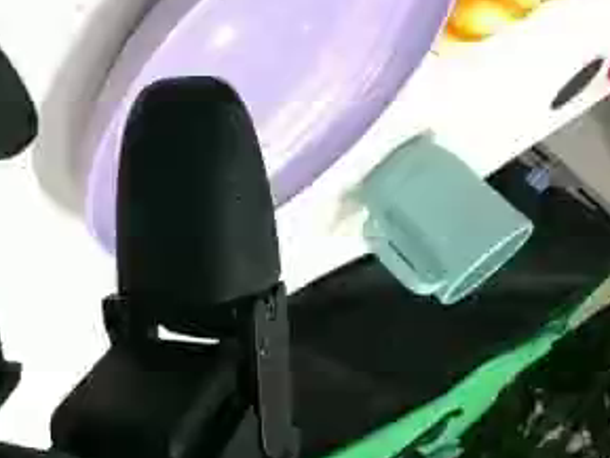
The spot at pixel (583, 159) and the spot at pixel (374, 36): which one is nearer to the camera?

the spot at pixel (374, 36)

Measure the straight-line distance from the spot at pixel (465, 397) to the spot at pixel (359, 433).

25.5 centimeters

how far away is the spot at pixel (273, 39) from the camera in this shot

35.9 centimeters

depth of the spot at pixel (359, 433)

96.7 centimeters

Identify whichever of the spot at pixel (465, 397) and the spot at pixel (102, 98) lies farther from the camera.

the spot at pixel (465, 397)

Range to the spot at pixel (328, 302)?

101.2 centimeters

Report the point-to-point distance between the spot at pixel (273, 39) and the spot at pixel (583, 159).

186.1 centimeters

